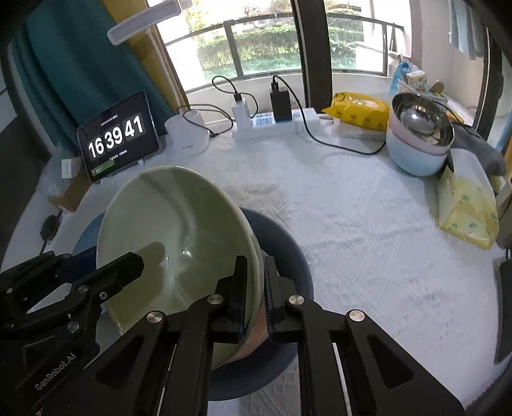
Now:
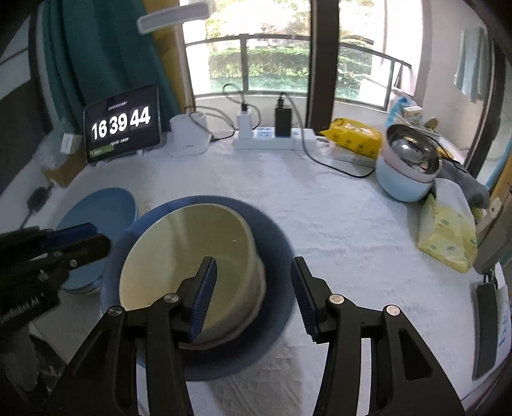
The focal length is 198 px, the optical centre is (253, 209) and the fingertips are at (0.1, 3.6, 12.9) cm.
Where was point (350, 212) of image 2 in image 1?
[364, 195]
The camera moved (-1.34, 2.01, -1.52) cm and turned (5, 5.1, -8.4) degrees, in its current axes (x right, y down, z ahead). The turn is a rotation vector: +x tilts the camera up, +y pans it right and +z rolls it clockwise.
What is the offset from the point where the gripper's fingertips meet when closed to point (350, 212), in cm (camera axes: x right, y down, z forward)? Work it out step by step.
Same point in image 1: (364, 195)
Lens distortion: noticeable, but triangulation still works here
With the camera's turn undone = (364, 195) rotated by (-5, -5.1, 8.4) degrees = (342, 227)
Shift in y = 227 - 212 = 15 px
Pixels from centre = 227 - 209 = 18 px
Depth = (focal length * move down - pixels from centre * move ahead) / shift = (198 * 2.01 - 18 * (-1.52)) / 15 = (397.98 - (-27.36)) / 15 = 425.34 / 15 = 28.4 cm
Right of the camera ≈ 15.4 cm
Down from the camera ≈ 0.5 cm
Offset = (right, down, depth) - fingertips = (15.4, 0.5, 28.4) - (0.1, 3.6, 12.9) = (15.3, -3.1, 15.5) cm
Between the fingers? no
